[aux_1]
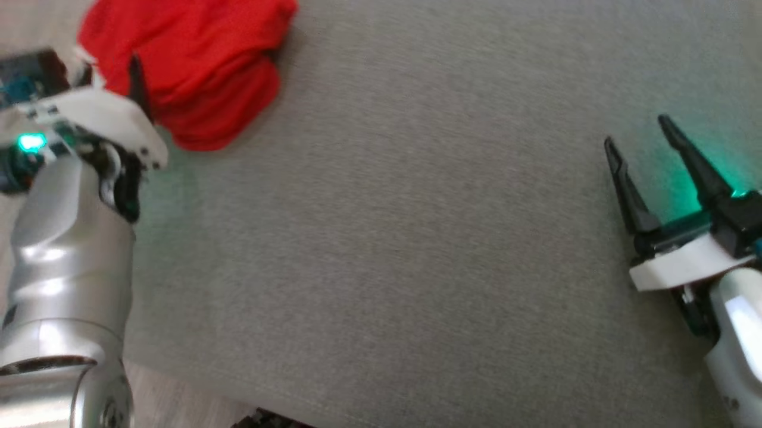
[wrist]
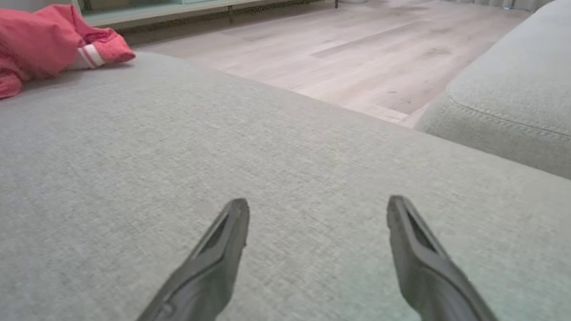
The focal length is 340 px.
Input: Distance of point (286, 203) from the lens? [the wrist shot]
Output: Its depth is about 16.1 centimetres.
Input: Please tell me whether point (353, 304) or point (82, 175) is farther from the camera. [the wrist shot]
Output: Point (82, 175) is more distant.
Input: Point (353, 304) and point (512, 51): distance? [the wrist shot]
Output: I get 53.1 centimetres.
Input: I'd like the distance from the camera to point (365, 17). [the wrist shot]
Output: Estimated at 250.9 centimetres.
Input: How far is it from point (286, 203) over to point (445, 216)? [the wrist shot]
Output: They're about 7.4 centimetres apart.
